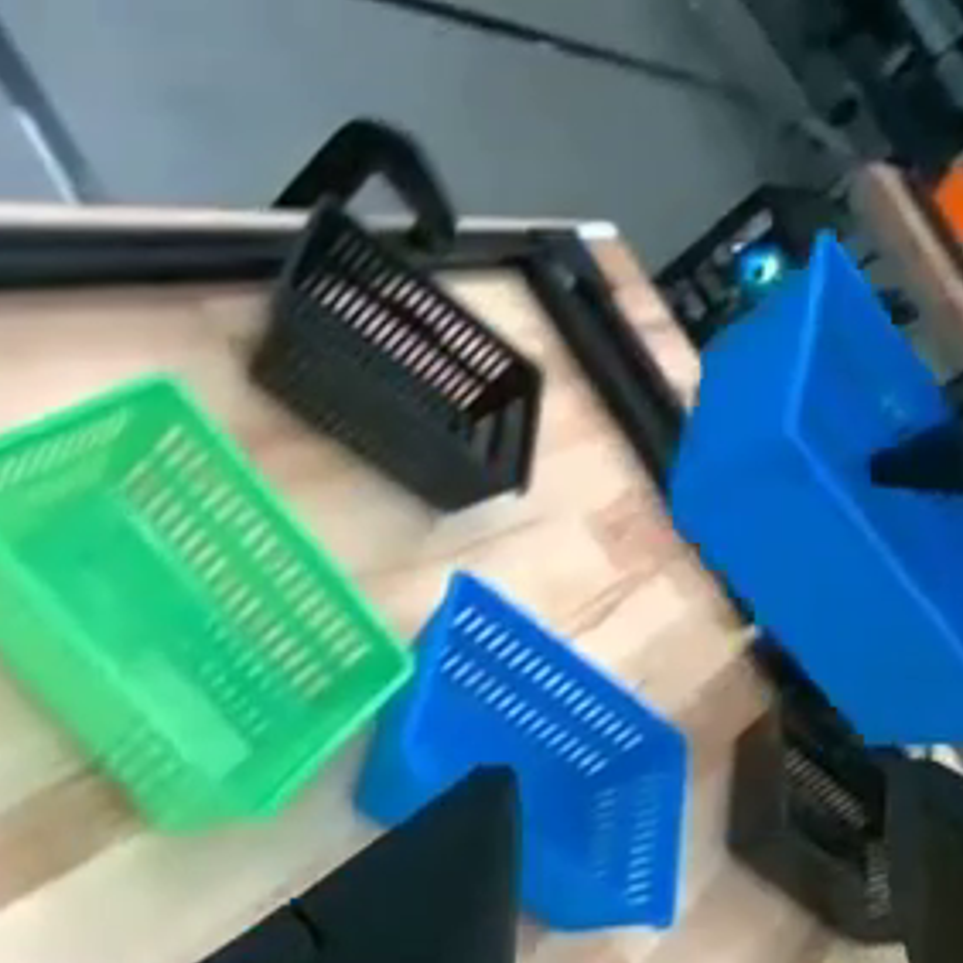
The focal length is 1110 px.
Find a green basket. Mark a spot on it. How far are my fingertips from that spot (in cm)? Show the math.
Where the fingertips would meet: pixel (704, 816), depth ≈ 11.0 cm
Green basket: pixel (131, 565), depth ≈ 44.2 cm
Forward = object depth − fingertip depth = 44.2 − 11.0 = 33.2 cm
Right of the fingertips ≈ -19.8 cm
Down from the fingertips ≈ -4.2 cm
Distance = √(forward² + right² + down²) = √(33.2² + (-19.8)² + (-4.2)²) = 38.9 cm
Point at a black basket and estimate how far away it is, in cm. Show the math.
Pixel: (807, 804)
Opposite edges: (796, 710), (815, 914)
Size in pixels = √((815 − 796)² + (914 − 710)²) = 205 px
True size ≈ 13.9 cm
Distance from the camera = focal length × true size / size in pixels = 1110 × 13.9 / 205 = 75.3 cm
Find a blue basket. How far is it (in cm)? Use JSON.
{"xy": [503, 701], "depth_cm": 54.2}
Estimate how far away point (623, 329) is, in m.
0.83
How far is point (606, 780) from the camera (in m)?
0.57
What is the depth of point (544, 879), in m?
0.49
